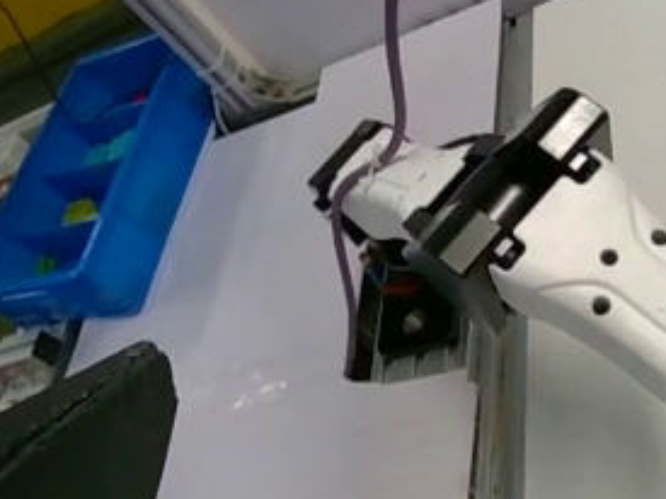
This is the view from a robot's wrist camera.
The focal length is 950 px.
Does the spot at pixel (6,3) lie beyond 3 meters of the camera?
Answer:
yes
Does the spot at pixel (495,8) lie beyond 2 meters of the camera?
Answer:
no
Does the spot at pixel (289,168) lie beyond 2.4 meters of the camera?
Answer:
no
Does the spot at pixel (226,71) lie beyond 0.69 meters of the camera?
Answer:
yes
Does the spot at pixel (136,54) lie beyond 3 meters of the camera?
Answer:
no
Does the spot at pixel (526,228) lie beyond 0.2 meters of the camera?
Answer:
yes
